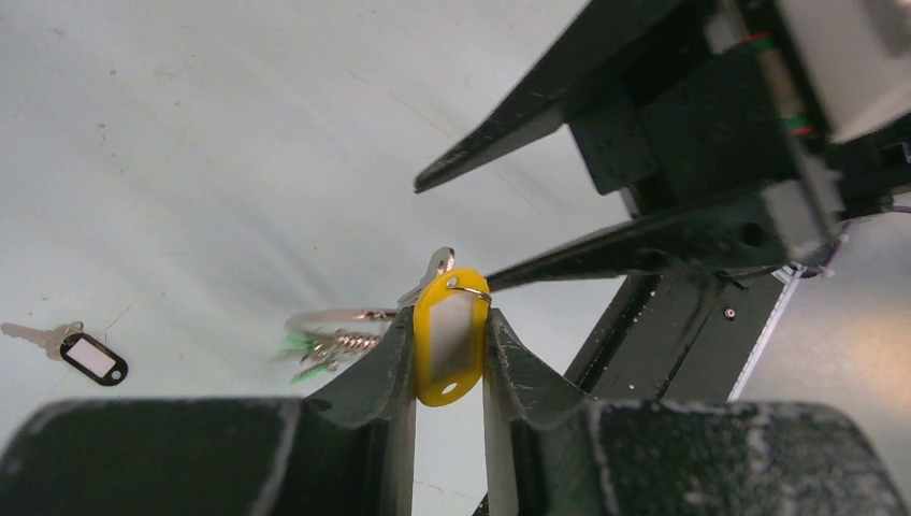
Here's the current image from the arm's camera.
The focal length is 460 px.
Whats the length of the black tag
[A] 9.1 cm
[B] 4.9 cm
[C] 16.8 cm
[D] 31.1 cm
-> [B]
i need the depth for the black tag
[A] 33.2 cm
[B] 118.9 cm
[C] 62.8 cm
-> [A]
